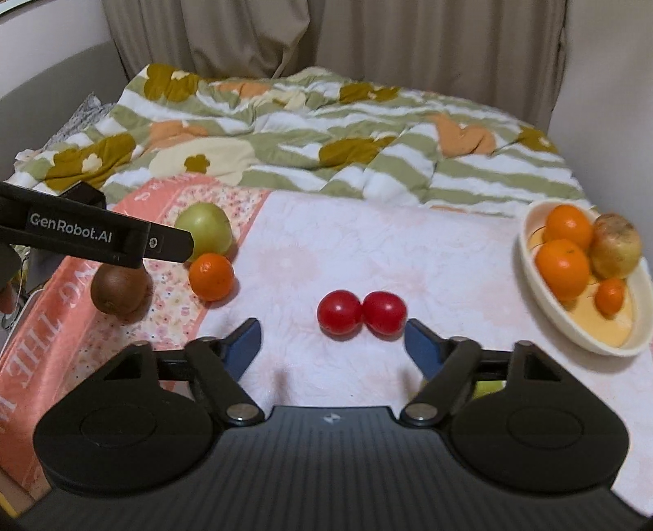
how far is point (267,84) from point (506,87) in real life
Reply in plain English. From point (506,87) to point (267,84) it is 1055 mm.
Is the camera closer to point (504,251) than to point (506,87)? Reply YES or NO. YES
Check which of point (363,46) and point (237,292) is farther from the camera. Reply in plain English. Given point (363,46) and point (237,292), the farther one from the lens is point (363,46).
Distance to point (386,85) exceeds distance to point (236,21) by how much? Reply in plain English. Taking point (236,21) as the reference, point (386,85) is farther away by 252 mm.
